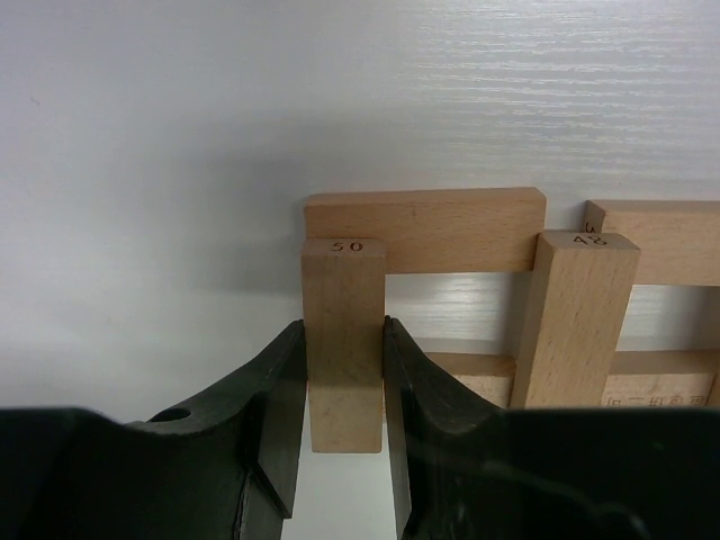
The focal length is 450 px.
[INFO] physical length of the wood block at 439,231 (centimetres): 7.4
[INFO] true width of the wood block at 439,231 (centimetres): 2.6
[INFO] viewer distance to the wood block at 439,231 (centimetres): 14.0
